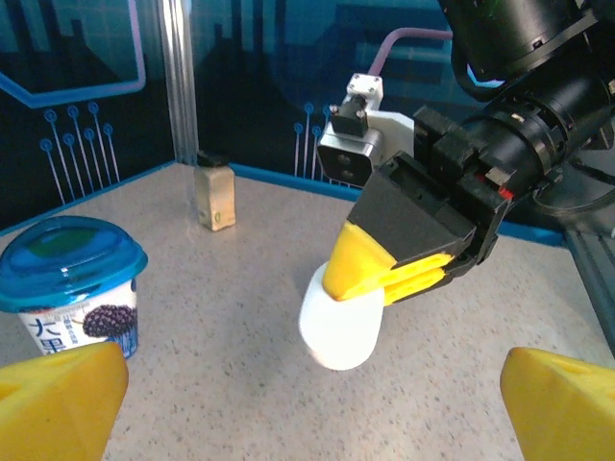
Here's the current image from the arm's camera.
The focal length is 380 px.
> Estimate the camera's range to the spot at pixel [542, 157]. Use mm. Roughly is fine.
201 mm
> Find out if the spot at pixel [99, 365] is farther than 52 mm from the camera
Yes or no?
Yes
> I need to know which is nearer the camera, the spot at pixel [285, 24] or the spot at pixel [275, 338].
The spot at pixel [275, 338]
> How far back from the lens is the spot at pixel [571, 294]? Use mm. Roughly is fine.
442 mm
> Which is closer: the spot at pixel [279, 211], the spot at pixel [235, 69]?
The spot at pixel [279, 211]
